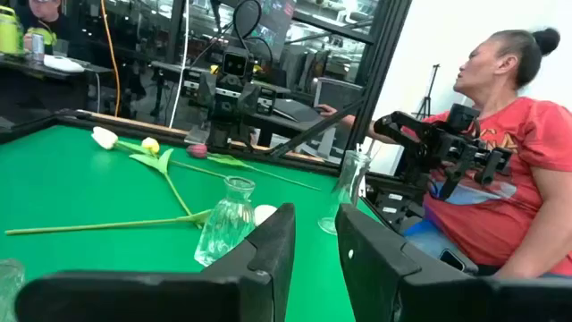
[request] Estimate the distance from the camera to the surface at [11, 164].
[reply] 445 millimeters
[request] What's the distance from my viewpoint to the surface at [476, 26]?
[reply] 3192 millimeters
[request] What depth does the camera see the surface at [23, 39] at?
[reply] 1759 millimeters
[request] What's the range from the camera to the surface at [302, 237]?
[reply] 473 millimeters
[request] Distance, the surface at [77, 243] to the surface at [302, 237]?
[reply] 302 millimeters
[request] Measure how far the surface at [11, 164] and the surface at [476, 26] are from each other.
[reply] 4032 millimeters
[request] Note to self: check how much farther the surface at [57, 98] is from the camera than the surface at [383, 174].
[reply] 1166 millimeters
[request] Find the depth of the surface at [77, 243].
[reply] 324 millimeters
